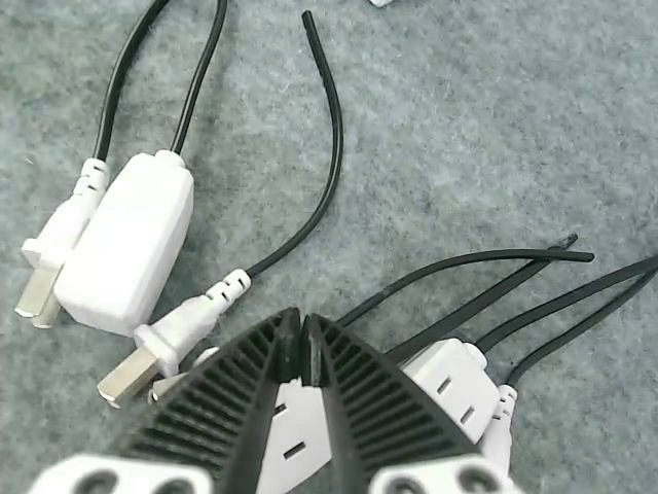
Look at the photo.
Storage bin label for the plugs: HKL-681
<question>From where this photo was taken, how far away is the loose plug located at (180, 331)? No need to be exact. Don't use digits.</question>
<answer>Thirteen centimetres.</answer>
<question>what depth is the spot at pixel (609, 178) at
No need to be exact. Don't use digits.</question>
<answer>Twenty-two centimetres.</answer>
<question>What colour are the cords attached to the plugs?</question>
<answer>Black</answer>
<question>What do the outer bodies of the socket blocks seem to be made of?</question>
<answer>They seem to be made of hard plastic.</answer>
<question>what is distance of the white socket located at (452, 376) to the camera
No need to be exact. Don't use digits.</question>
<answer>Fifteen centimetres.</answer>
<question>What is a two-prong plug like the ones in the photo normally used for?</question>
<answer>It connects an electrical device or cord to a power outlet.</answer>
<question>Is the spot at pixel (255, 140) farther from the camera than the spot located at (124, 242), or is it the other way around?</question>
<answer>The spot at pixel (255, 140).</answer>
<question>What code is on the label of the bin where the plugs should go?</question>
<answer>HKL-681</answer>
